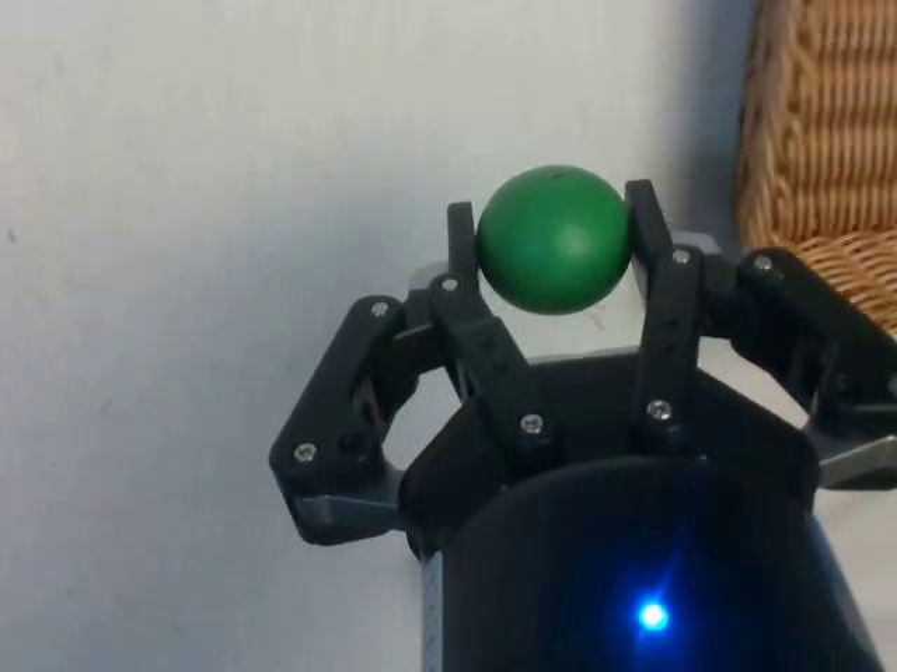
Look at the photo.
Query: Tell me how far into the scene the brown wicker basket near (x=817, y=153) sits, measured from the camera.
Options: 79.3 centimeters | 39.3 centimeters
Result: 39.3 centimeters
